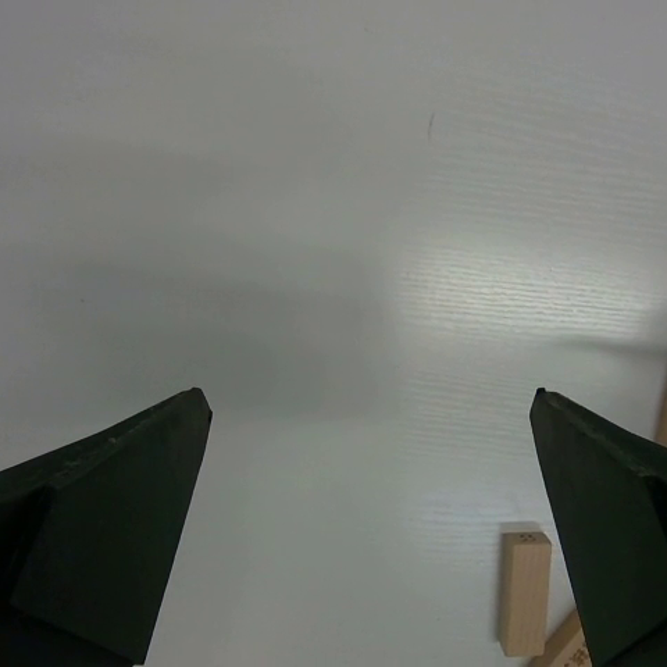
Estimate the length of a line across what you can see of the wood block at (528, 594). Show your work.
True span ≈ 2.8 cm
Edge pixels: (500, 594), (548, 595)
Span in the image = √((548 − 500)² + (595 − 594)²) = 48 px
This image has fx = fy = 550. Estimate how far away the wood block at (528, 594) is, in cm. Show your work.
Distance = focal length × true span / span in the image = 550 × 2.8 / 48 = 32.1 cm
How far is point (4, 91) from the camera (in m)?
0.276
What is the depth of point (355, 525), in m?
0.323
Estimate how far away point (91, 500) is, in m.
0.091
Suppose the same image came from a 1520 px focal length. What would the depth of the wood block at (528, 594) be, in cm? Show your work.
Distance = focal length × true span / span in the image = 1520 × 2.8 / 48 = 88.7 cm
